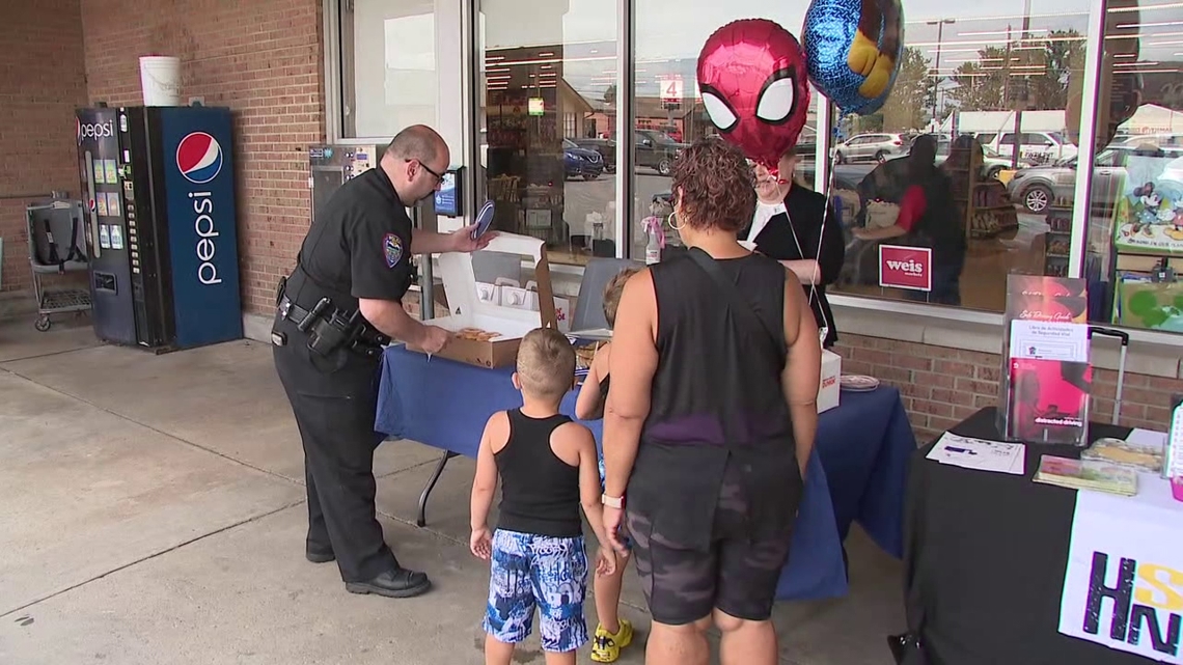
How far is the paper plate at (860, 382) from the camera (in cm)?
316.8
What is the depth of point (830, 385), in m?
2.865
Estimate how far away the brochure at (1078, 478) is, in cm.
234.8
